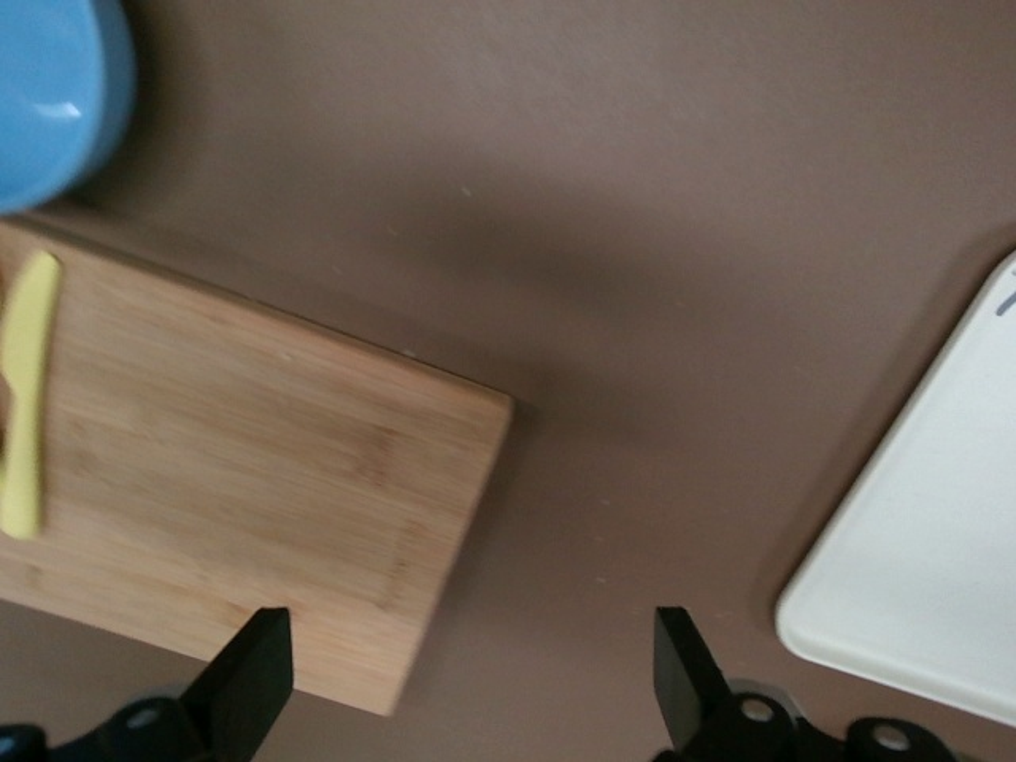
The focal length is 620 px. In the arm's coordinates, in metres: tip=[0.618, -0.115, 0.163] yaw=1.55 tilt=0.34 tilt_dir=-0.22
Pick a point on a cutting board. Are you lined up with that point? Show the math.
Cutting board: pixel (238, 510)
Where the gripper would land: (515, 374)
Gap right in the image ~ -0.155 m
Gap up in the image ~ -0.076 m
Image right, in the arm's axes = (cos(yaw), sin(yaw)) = (cos(1.55), sin(1.55)) = (0.021, 1.000)
Image up, in the arm's axes = (-sin(yaw), cos(yaw)) = (-1.000, 0.021)
Move = gap right * image right + gap up * image up = -0.155 * (0.021, 1.000) + (-0.076) * (-1.000, 0.021) = (0.073, -0.157) m
Goal = tip + move = (0.618, -0.115) + (0.073, -0.157) = (0.691, -0.272) m
Distance to move = sqrt(0.073**2 + (-0.157)**2) = 0.173 m
Lined up (within 0.02 m)? 0.173 >= 0.02, so no
